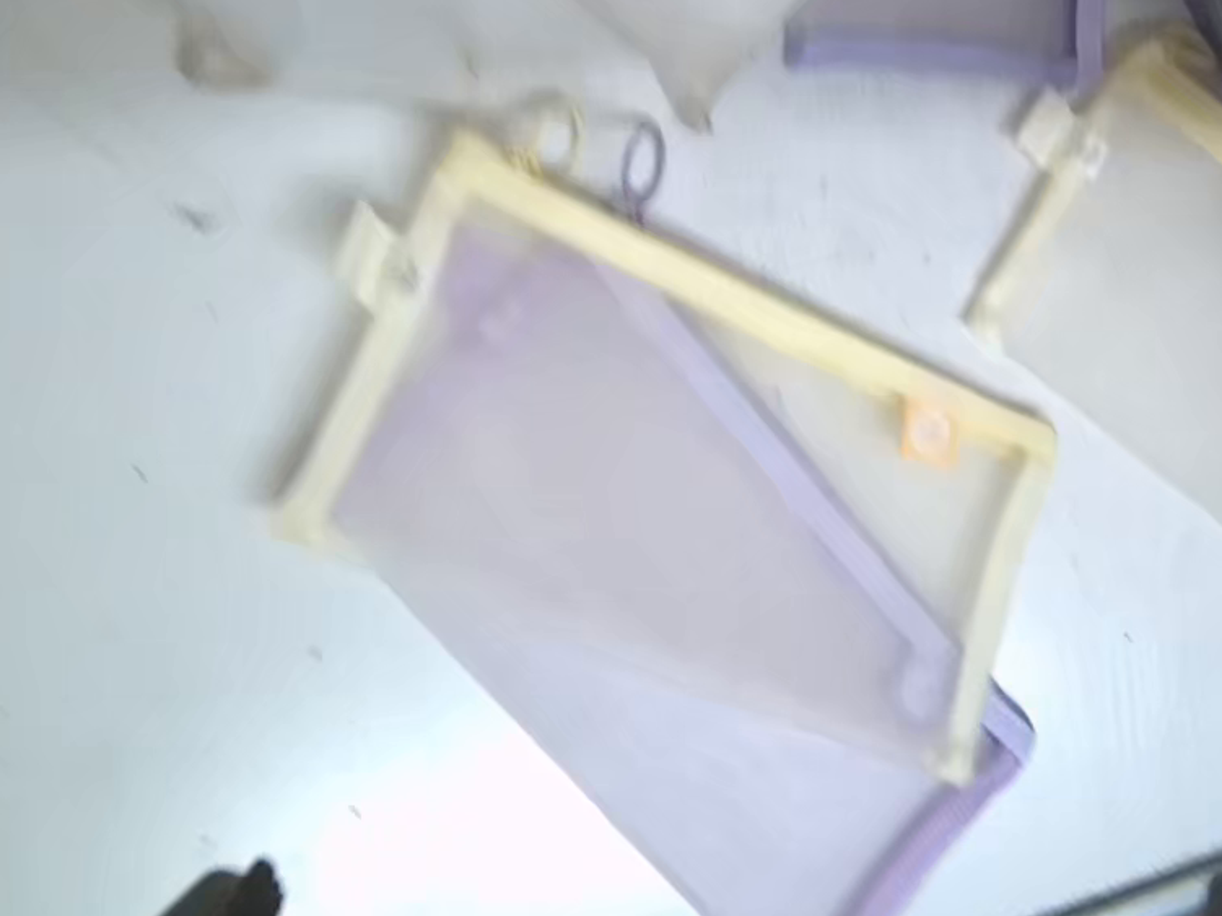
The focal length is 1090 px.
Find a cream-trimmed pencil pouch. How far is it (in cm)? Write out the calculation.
Location: (663, 474)
Endpoints: (352, 362), (1025, 541)
Apparent size = sqrt((1025 - 352)^2 + (541 - 362)^2) = 696 px
True size ≈ 22.9 cm
Distance = focal length * true size / apparent size = 1090 * 22.9 / 696 = 35.9 cm
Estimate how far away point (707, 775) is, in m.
0.35
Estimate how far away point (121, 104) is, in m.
0.31
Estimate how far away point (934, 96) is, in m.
0.38
